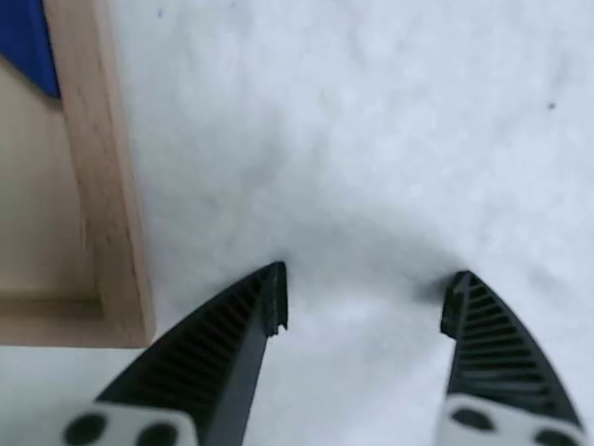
Operator: How far apart, point to point, are point (120, 201) and point (493, 369) in cm?
Robot: It comes to 9 cm.
Operator: In the actual world, point (338, 33) is how far from point (45, 164) in cm?
Robot: Close to 8 cm.
Operator: depth from camera for point (182, 102)
Use cm.
Robot: About 10 cm.
Operator: how about point (493, 369), is it farther than 10 cm from the camera
Robot: No.
Operator: What's the range from the camera to point (120, 201) in cm?
Robot: Around 10 cm.
Operator: How far is point (115, 240) away from point (182, 102) in cm?
Robot: About 4 cm.
Operator: What depth would a depth sensor at the camera report for point (115, 240) in cm?
Robot: Depth: 11 cm.
Operator: Depth estimate for point (45, 164), please. Use cm.
Robot: Roughly 11 cm from the viewpoint.
